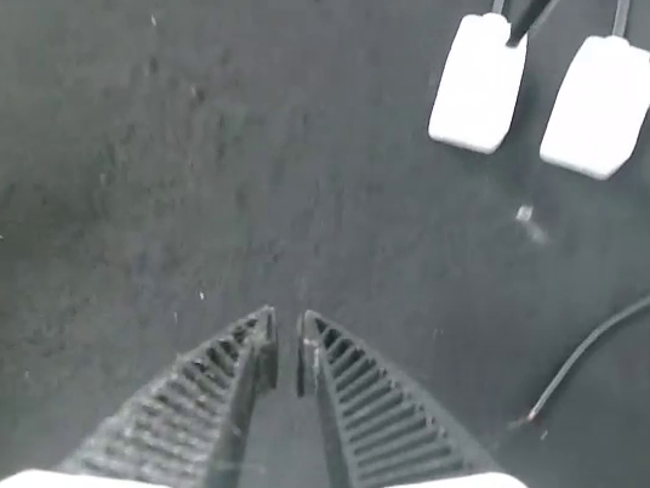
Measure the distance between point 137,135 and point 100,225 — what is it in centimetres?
4.1

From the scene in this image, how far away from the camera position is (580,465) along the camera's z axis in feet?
0.610

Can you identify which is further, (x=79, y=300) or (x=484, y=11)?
(x=484, y=11)

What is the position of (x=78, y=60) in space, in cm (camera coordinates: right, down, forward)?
(-11.0, -8.2, 24.4)

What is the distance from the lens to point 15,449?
0.644 feet

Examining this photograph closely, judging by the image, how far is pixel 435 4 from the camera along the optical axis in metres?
0.245

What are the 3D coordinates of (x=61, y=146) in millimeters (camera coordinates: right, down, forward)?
(-111, -41, 232)

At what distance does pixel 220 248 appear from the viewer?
0.215 metres

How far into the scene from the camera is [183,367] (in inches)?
4.04

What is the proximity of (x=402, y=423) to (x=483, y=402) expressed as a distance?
0.112 m

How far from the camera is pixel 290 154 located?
8.89 inches

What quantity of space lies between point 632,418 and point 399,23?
18.0 cm

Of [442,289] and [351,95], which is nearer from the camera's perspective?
[442,289]

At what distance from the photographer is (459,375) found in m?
0.196

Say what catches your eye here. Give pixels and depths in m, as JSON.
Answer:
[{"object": "blocks", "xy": [478, 85], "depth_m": 0.226}]

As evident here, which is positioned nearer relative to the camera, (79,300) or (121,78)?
(79,300)

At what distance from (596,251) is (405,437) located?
0.149 meters

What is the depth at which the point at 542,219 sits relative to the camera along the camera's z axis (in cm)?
21.2
